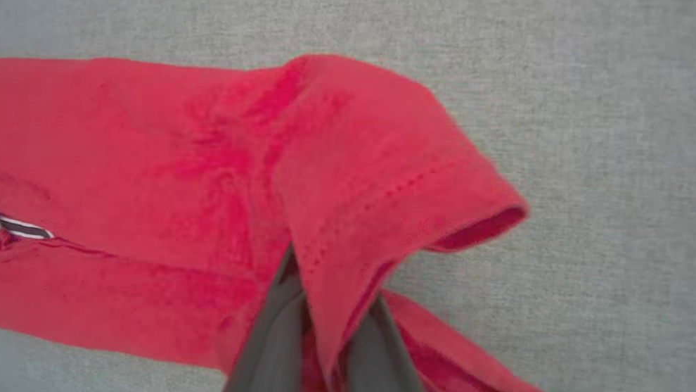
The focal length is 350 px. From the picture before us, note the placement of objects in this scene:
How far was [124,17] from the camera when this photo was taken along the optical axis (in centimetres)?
17.5

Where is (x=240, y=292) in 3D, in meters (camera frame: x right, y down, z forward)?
(-0.052, 0.046, 0.161)

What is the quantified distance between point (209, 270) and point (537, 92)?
0.164 meters

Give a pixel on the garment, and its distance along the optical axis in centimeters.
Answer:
[143, 158], 16.7 centimeters

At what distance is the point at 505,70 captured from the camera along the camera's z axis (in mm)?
150

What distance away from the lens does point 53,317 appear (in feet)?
0.570

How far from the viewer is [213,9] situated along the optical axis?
0.552 feet

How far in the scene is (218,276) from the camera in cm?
16.3

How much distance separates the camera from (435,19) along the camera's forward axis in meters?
0.155

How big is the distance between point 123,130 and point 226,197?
0.069 m

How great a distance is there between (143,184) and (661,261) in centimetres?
22.7

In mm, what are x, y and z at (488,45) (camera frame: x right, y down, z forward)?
(58, -63, 151)

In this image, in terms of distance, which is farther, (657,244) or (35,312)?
(35,312)

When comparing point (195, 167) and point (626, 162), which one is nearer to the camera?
point (626, 162)

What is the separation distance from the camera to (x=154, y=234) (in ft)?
0.540

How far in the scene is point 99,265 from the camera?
174mm

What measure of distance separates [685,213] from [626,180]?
0.079ft
